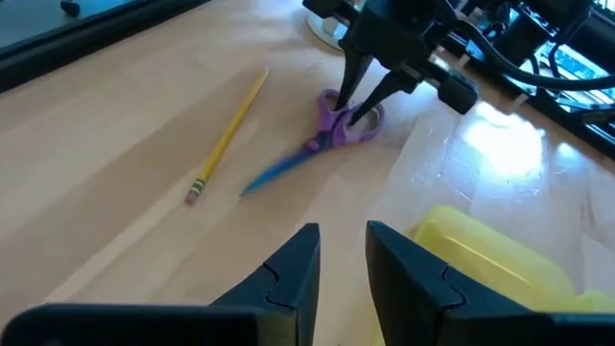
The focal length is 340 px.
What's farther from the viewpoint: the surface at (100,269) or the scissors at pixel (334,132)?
scissors at pixel (334,132)
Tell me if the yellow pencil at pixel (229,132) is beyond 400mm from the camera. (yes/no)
No.
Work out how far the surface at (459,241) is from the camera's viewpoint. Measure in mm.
331
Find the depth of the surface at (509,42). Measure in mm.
523
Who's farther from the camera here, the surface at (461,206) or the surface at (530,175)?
surface at (530,175)
